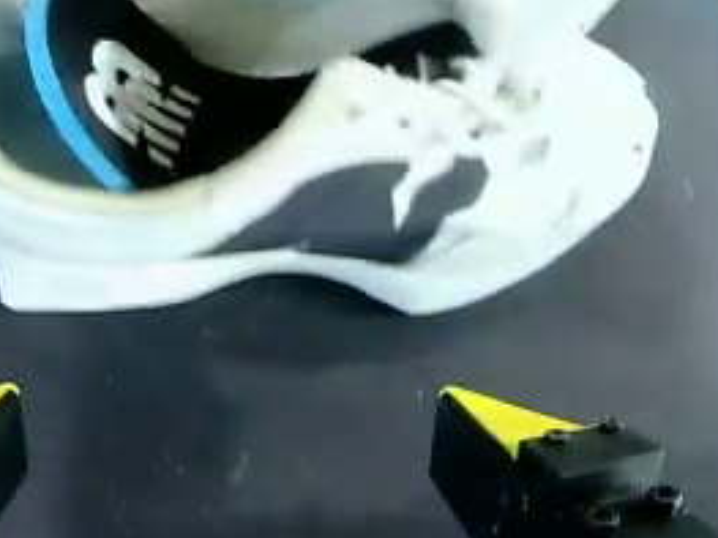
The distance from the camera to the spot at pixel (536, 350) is 0.241 metres.
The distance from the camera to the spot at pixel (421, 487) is 0.214 metres.
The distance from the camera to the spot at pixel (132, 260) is 0.144 metres.
